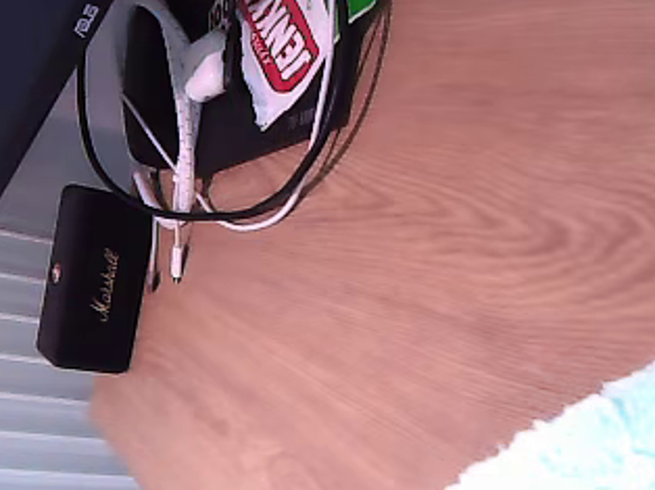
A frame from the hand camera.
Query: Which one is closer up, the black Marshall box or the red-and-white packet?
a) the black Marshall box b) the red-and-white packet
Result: b
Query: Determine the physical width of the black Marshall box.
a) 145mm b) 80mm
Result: b
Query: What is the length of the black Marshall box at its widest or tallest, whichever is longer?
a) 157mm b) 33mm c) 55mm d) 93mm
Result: a
